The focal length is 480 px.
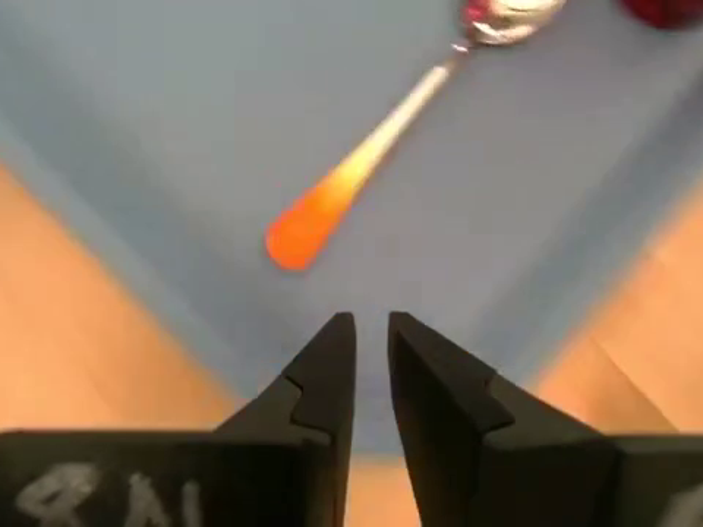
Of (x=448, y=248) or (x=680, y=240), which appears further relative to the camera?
(x=680, y=240)

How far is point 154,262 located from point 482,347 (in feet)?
0.371

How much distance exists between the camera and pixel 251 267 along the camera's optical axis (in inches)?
6.49

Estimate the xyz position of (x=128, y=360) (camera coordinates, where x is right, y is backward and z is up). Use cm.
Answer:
(-7.5, -15.4, -3.3)

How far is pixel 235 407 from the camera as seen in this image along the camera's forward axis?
16.1 centimetres

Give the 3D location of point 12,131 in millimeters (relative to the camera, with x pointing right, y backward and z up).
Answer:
(-100, -134, 39)

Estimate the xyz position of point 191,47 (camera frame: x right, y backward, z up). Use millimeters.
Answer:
(-59, -170, 79)

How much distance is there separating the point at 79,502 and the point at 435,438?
0.186 ft

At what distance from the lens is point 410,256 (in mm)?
177

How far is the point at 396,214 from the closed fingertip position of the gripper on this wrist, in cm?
7.8

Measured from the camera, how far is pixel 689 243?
0.205 m

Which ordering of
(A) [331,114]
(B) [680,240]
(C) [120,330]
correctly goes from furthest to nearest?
(B) [680,240] → (A) [331,114] → (C) [120,330]

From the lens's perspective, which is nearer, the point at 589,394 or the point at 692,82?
the point at 589,394

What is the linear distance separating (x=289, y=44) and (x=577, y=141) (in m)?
0.122

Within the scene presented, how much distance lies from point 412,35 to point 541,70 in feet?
0.183

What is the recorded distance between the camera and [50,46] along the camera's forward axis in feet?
0.524

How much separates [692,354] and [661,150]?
0.276 ft

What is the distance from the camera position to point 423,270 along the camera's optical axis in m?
0.177

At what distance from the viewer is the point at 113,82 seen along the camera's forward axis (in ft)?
0.534

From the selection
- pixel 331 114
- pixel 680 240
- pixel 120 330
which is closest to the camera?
pixel 120 330

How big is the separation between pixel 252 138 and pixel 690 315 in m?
0.190

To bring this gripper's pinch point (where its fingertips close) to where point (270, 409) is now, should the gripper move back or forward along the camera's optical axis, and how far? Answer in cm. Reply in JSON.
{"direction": "back", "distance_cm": 4.6}

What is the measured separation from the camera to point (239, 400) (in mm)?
161

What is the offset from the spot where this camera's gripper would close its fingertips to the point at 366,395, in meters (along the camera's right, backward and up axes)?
(0.001, -0.059, -0.029)

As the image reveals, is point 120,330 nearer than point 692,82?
Yes

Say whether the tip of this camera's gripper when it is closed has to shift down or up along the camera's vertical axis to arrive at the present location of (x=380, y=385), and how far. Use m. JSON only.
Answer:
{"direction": "down", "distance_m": 0.025}

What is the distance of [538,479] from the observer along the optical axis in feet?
0.164
